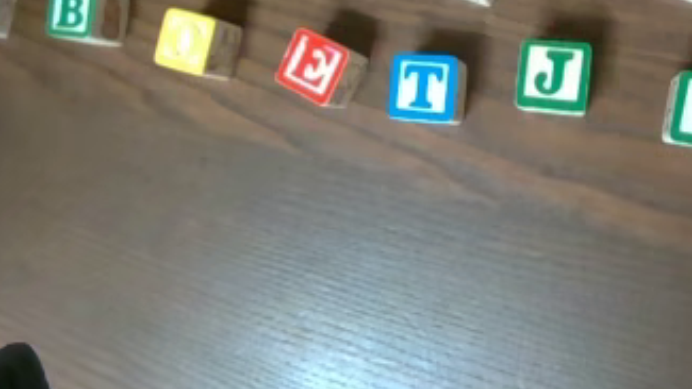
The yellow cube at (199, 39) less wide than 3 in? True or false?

true

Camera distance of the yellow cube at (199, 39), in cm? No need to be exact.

35 cm

